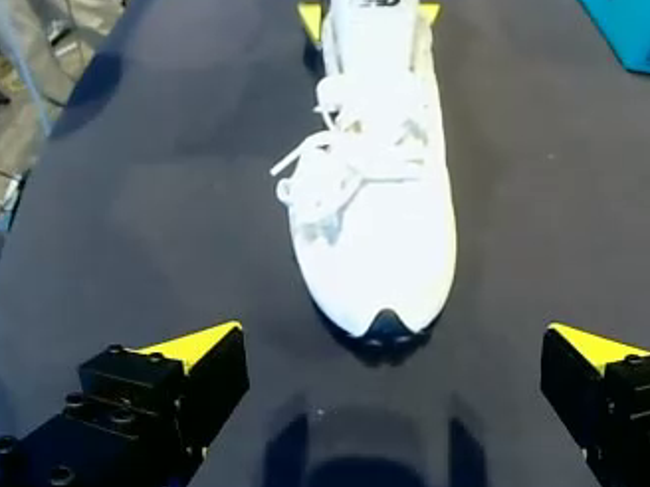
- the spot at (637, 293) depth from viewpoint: 0.243 m
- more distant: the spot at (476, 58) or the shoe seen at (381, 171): the spot at (476, 58)
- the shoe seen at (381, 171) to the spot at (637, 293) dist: 0.214 m
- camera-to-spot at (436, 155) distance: 0.229 m
